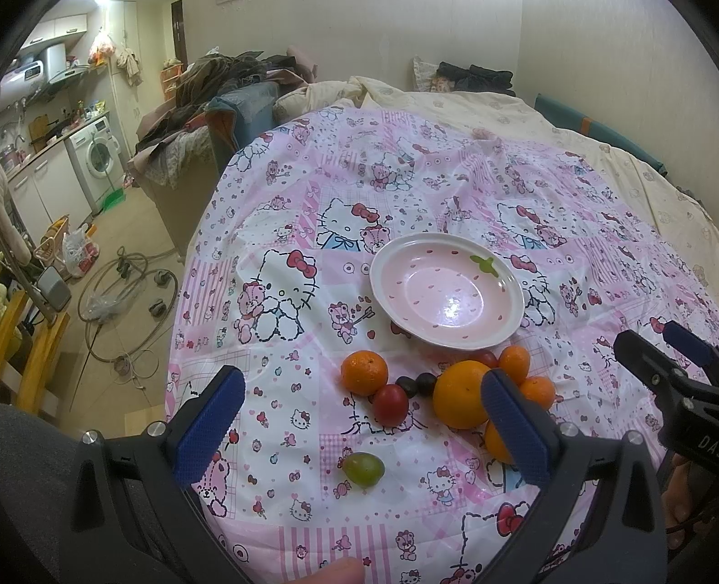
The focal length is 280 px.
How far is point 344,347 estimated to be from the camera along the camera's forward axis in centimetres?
28.3

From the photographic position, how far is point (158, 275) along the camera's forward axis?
1.029 meters

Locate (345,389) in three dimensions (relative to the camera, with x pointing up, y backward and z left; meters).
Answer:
(-0.091, -0.249, 0.013)

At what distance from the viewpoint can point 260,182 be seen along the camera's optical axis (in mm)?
458

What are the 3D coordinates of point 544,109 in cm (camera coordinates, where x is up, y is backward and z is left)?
(100.0, -103.8, -101.7)

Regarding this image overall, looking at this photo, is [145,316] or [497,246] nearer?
[497,246]

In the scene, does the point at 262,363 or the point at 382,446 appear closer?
the point at 382,446

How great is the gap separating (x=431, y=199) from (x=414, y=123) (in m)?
0.417

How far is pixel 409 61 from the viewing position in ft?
3.914

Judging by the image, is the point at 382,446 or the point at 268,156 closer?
the point at 382,446

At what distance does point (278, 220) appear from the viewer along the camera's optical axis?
0.397 meters

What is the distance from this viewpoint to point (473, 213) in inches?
18.36

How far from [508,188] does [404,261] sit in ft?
1.119

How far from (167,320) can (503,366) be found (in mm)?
1088

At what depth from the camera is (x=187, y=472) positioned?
0.056 meters

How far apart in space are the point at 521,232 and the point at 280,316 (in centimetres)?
42.4

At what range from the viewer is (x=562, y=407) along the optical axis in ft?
0.743

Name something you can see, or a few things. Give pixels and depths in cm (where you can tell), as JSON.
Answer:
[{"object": "washing machine", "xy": [99, 155]}, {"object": "pink cloth", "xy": [406, 189], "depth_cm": 50.2}, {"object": "green grape", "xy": [364, 469], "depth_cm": 18.3}, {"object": "empty pink strawberry-pattern plate", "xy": [447, 293], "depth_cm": 35.1}, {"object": "red cherry tomato", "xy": [390, 404], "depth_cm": 22.6}]
